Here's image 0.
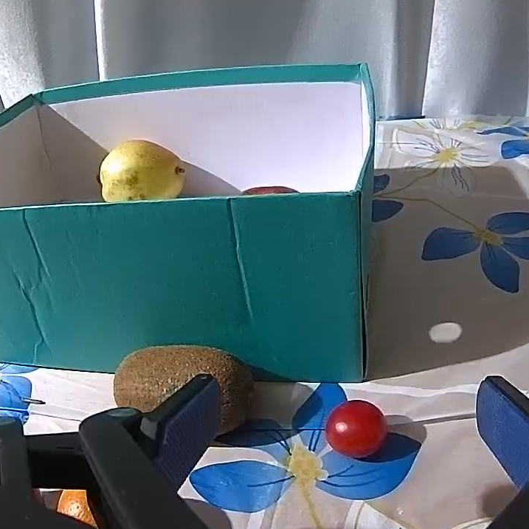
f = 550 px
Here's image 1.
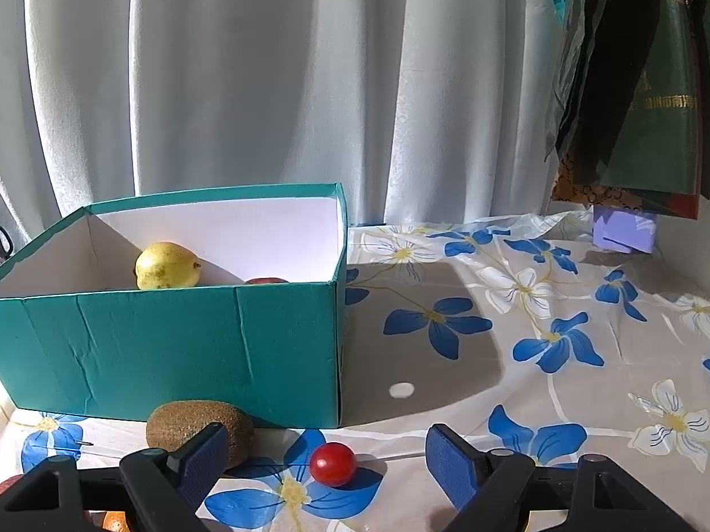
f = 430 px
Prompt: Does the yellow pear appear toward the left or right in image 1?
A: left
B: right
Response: A

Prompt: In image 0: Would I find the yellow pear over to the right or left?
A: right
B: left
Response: B

